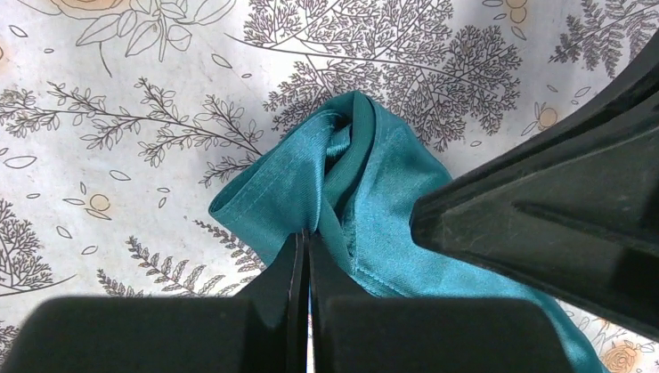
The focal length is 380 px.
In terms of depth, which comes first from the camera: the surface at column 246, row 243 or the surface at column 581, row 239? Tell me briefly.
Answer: The surface at column 581, row 239 is nearer the lens.
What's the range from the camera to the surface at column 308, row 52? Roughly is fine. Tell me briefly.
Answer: Estimated at 16 cm.
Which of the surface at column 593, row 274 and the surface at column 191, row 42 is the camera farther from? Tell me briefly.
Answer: the surface at column 191, row 42
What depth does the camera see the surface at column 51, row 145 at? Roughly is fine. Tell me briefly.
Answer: That's 14 cm.
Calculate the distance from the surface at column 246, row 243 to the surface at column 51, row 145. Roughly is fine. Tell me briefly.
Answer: I get 9 cm.
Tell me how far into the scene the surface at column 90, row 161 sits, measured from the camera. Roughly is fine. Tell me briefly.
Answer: About 15 cm from the camera.
